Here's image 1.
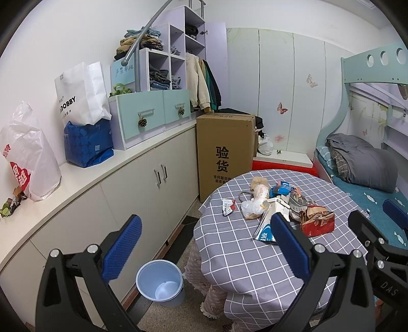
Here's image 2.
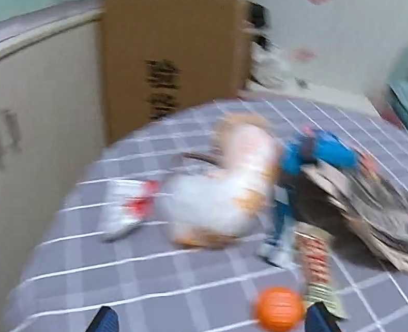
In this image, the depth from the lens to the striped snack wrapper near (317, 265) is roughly 21 centimetres.
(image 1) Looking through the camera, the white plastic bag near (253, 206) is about 40 centimetres away.
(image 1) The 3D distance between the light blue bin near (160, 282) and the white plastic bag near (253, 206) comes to 81 centimetres.
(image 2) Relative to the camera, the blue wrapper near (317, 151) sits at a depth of 25 centimetres.
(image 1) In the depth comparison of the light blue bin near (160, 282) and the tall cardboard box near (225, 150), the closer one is the light blue bin.
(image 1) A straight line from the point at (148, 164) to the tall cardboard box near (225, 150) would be 65 centimetres long.
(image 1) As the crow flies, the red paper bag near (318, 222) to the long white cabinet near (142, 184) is 78 centimetres.
